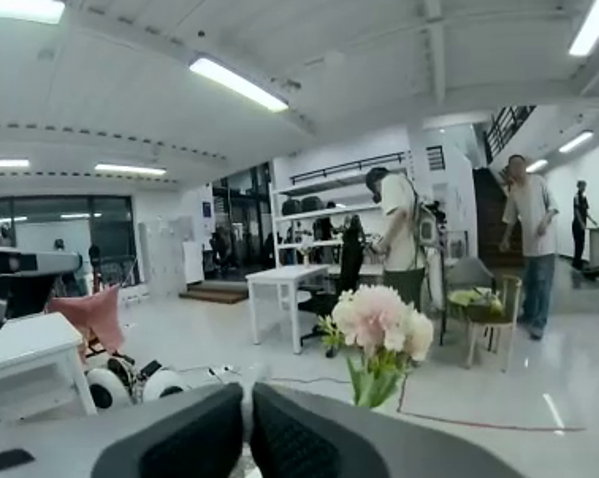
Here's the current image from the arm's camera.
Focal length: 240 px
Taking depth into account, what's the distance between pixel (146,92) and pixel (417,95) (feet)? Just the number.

10.9

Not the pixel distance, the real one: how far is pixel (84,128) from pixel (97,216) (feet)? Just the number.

8.3

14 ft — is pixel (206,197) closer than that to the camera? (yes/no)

no

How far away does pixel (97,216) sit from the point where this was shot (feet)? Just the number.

13.1

